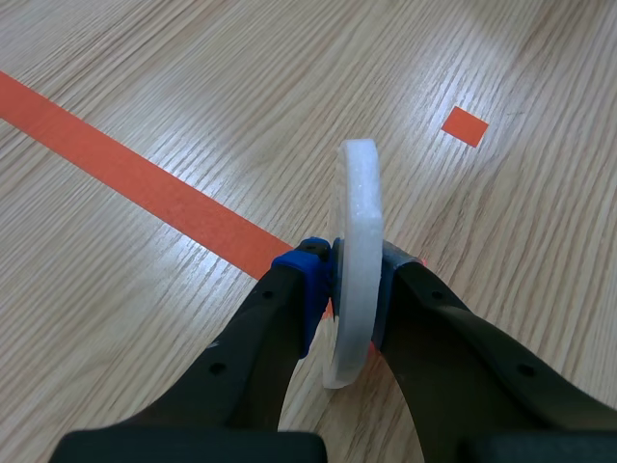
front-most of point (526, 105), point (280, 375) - Point (280, 375).
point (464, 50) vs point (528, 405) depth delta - 5.6 inches.
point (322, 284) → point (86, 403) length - 3.7 inches.
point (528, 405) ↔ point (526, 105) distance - 7.1 inches.
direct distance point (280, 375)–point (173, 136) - 5.0 inches.
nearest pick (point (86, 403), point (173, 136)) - Point (86, 403).
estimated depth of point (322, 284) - 5.6 inches.
